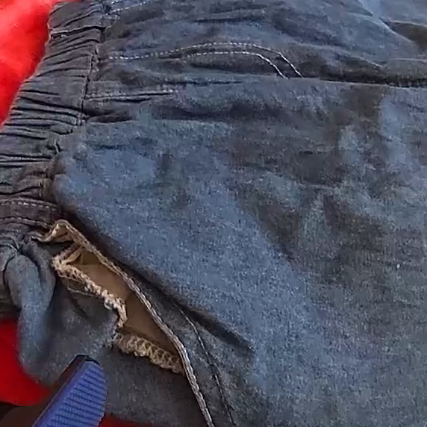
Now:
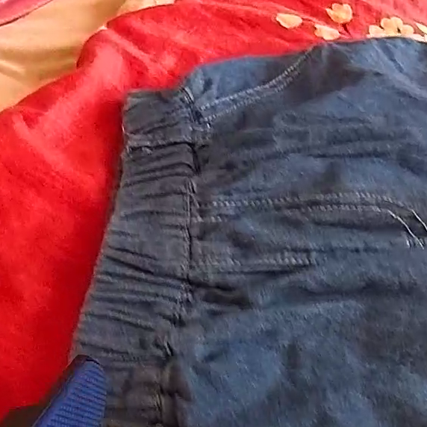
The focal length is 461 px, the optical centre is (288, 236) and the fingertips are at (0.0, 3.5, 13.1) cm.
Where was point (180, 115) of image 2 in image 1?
[93, 9]
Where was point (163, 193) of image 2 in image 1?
[71, 58]
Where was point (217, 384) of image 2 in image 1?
[92, 170]
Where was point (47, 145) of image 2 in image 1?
out of view
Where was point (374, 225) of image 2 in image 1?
[245, 66]
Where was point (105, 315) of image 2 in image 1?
[13, 133]
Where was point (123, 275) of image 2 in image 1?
[31, 109]
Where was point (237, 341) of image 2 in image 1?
[115, 145]
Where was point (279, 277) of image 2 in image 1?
[155, 98]
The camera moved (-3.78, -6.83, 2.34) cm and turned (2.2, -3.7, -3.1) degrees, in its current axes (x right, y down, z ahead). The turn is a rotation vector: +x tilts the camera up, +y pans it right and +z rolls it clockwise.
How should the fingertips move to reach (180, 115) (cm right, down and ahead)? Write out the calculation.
Same point in image 1: (93, 9)
Lens distortion: too large to triangulate
Depth by eye ~ 20.9 cm
Right of the camera ~ -5.1 cm
Down from the camera ~ -5.7 cm
Offset = (right, down, depth) - fingertips = (-5.1, -5.7, 20.9) - (0.0, 3.5, 13.1) = (-5.1, -9.2, 7.8) cm
Between the fingers? no
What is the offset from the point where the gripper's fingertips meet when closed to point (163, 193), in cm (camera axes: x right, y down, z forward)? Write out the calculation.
Same point in image 1: (71, 58)
Lens distortion: too large to triangulate
Depth by eye ~ 18.4 cm
Right of the camera = (x - centre x) * depth / focal length = (163 - 288) * 18.4 / 461 = -5.0 cm
Down from the camera = (y - centre y) * depth / focal length = (193 - 236) * 18.4 / 461 = -1.7 cm
Offset = (right, down, depth) - fingertips = (-5.0, -1.7, 18.4) - (0.0, 3.5, 13.1) = (-5.0, -5.2, 5.3) cm
Between the fingers? no
